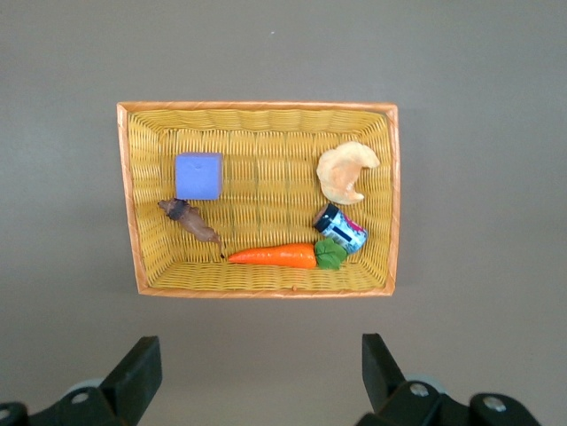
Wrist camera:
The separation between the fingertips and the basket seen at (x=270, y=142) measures 40.9 centimetres.
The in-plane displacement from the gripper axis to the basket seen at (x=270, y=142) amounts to 0.9 centimetres to the left and 12.8 centimetres up.
